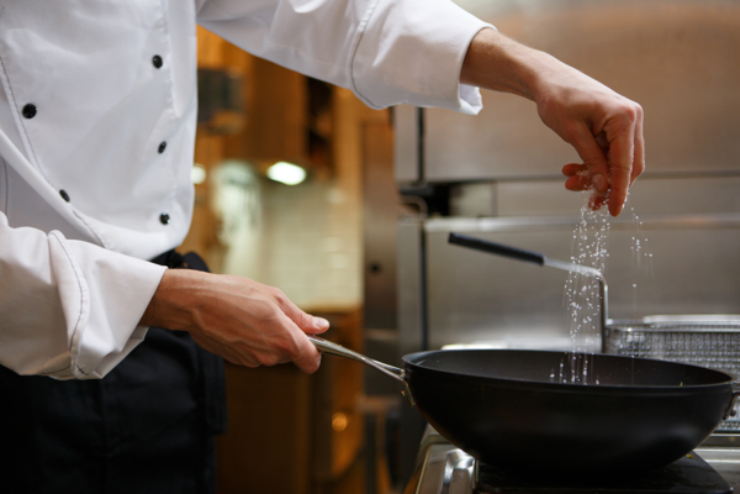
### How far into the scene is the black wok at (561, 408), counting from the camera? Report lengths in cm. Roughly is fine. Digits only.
77

